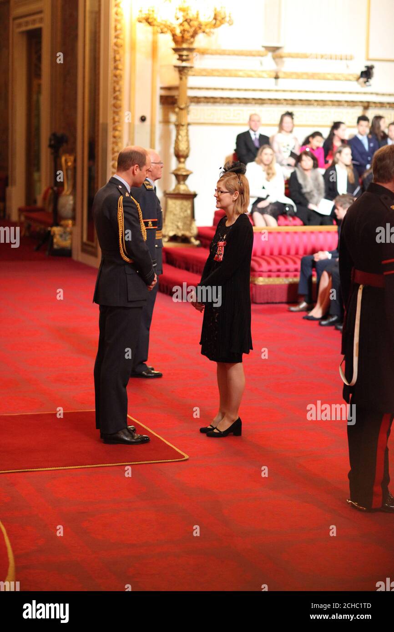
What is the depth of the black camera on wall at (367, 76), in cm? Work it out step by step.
Endpoints: (370, 64), (364, 86)
Real span ≈ 34.4 cm
Span in pixels = sqrt((370 - 364)^2 + (86 - 64)^2) = 23 px
Focal length ≈ 930 px
Depth = focal length * real span / span in pixels = 930 * 34.4 / 23 = 1391.0 cm
